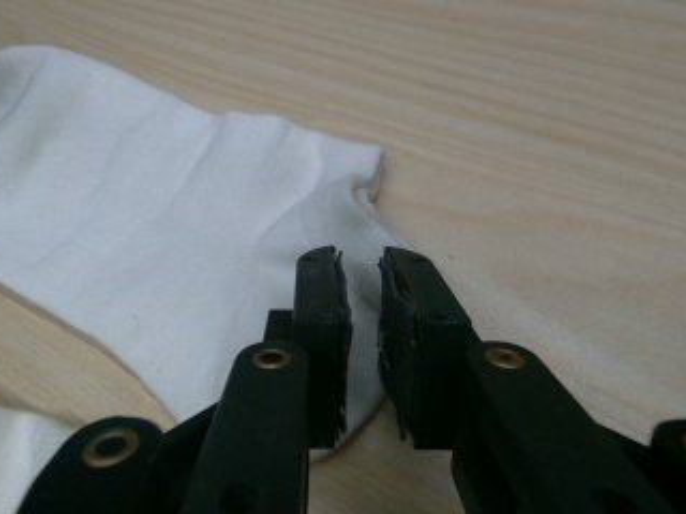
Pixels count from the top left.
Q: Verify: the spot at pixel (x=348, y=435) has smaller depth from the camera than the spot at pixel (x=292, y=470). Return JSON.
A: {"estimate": false}
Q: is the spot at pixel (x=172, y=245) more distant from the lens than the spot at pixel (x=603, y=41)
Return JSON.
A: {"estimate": false}
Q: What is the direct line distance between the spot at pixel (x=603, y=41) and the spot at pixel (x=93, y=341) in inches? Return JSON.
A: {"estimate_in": 7}
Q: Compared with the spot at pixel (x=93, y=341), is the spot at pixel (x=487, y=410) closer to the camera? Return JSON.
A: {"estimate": true}
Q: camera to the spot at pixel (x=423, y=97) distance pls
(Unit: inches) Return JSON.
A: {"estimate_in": 6}
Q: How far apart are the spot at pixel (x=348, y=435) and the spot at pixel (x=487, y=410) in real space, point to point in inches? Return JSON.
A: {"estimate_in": 2}
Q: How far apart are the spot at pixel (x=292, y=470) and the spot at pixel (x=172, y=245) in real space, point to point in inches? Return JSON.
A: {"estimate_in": 4}
